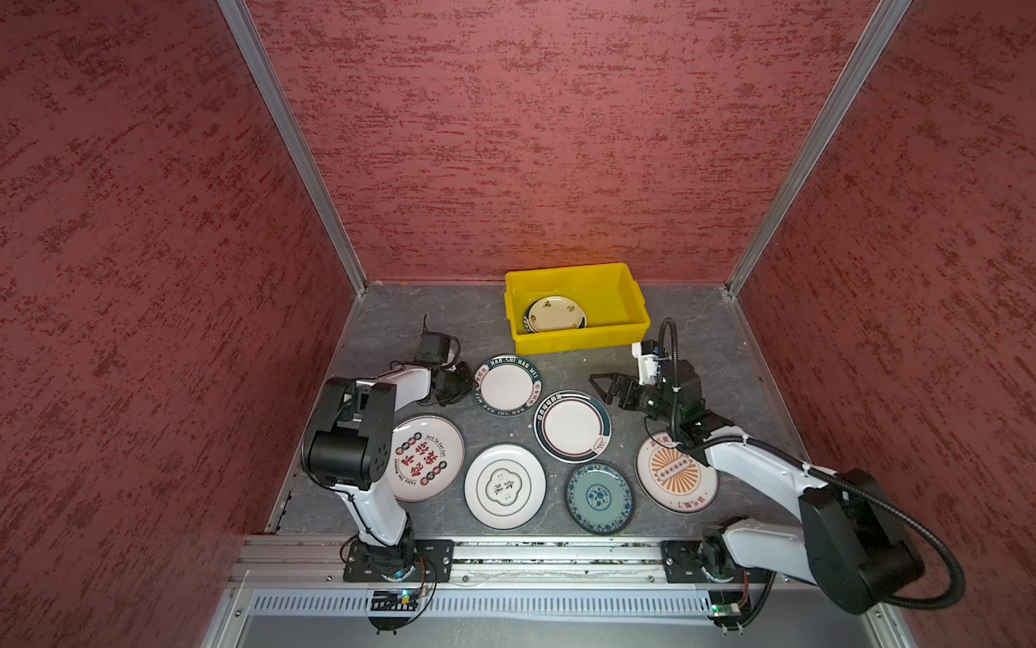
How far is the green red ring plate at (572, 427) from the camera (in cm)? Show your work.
Opposite edges: (544, 400), (599, 454)
Real size ~ 17.8 cm
Size in pixels = sqrt((599 - 544)**2 + (454 - 400)**2) = 77 px
Focal length ~ 390 px
Depth = focal length * real size / size in pixels = 390 * 17.8 / 77 = 90.2 cm
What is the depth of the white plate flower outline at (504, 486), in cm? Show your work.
Opposite edges: (463, 486), (546, 486)
Real size ~ 17.8 cm
Size in pixels = 546 - 463 = 83 px
Depth = focal length * real size / size in pixels = 390 * 17.8 / 83 = 83.6 cm
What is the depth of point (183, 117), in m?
0.635
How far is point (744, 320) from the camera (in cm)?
123.6
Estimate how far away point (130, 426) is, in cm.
54.6
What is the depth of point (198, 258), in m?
0.662
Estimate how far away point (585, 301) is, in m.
1.190
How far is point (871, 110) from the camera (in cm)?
79.5
